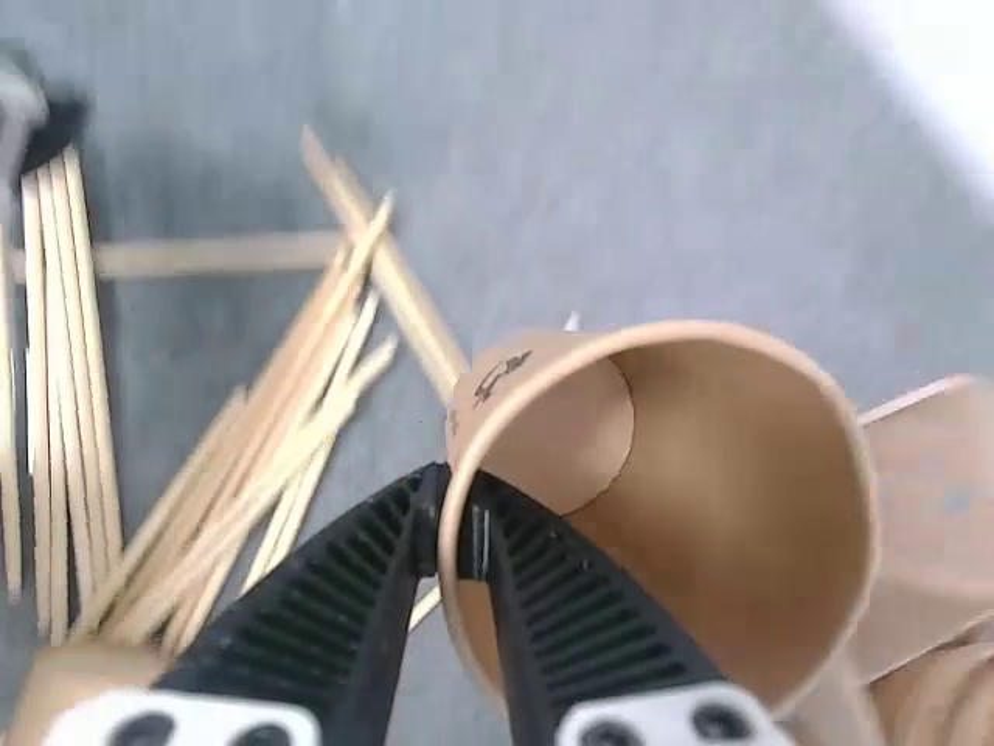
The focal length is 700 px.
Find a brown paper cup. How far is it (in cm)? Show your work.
Pixel: (929, 442)
Opposite edges: (923, 390), (923, 651)
Apparent span = 651 - 390 = 261 px
Actual span ≈ 8.2 cm
Distance from the camera = focal length * actual span / apparent span = 700 * 8.2 / 261 = 22.0 cm
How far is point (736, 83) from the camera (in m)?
0.383
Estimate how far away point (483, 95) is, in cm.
35.0
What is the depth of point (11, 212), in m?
0.295
